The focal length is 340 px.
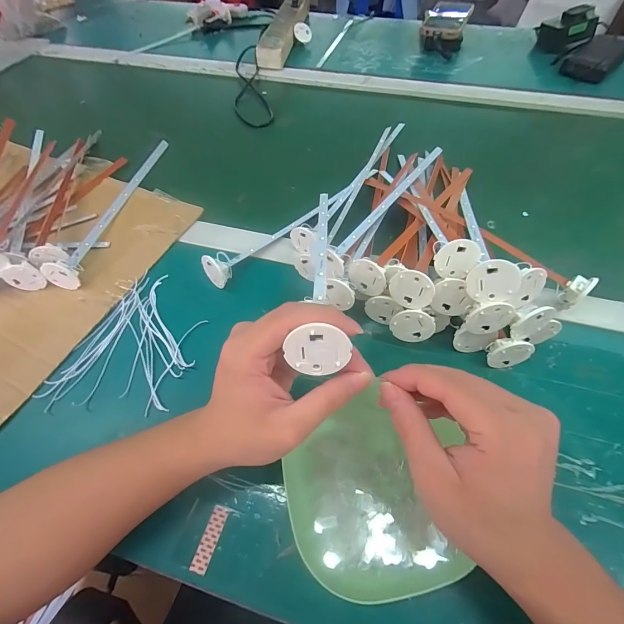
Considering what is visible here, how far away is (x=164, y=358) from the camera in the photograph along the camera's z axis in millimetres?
340

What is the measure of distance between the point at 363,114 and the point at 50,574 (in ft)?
2.251

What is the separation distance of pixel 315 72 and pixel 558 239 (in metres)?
0.543

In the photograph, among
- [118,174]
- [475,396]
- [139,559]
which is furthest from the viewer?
[118,174]

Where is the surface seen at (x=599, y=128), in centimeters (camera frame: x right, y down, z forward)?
(45.9, -29.4, 54.4)

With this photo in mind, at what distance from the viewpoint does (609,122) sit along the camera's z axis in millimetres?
547

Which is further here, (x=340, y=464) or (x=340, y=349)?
(x=340, y=464)

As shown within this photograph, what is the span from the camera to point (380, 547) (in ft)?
0.807

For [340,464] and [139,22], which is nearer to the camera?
[340,464]

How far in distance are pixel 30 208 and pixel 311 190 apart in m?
0.362

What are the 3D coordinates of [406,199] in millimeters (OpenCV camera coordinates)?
(116, -138, 418)

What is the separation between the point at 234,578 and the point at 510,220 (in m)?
0.485

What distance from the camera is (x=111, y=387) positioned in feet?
1.080

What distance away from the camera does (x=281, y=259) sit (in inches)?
16.12

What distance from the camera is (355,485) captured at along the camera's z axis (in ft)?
0.894

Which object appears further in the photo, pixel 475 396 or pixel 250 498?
pixel 250 498

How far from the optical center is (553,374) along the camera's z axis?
317 millimetres

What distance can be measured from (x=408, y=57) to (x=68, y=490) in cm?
86.6

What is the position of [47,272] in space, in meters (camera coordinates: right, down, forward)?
(-0.285, -0.042, 0.366)

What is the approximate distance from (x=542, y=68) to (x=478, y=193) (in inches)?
16.01

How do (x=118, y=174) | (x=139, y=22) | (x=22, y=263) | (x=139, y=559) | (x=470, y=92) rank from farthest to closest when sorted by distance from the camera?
(x=139, y=22)
(x=470, y=92)
(x=118, y=174)
(x=22, y=263)
(x=139, y=559)

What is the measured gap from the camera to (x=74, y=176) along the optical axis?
19.45 inches

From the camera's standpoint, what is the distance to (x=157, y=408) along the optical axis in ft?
1.027
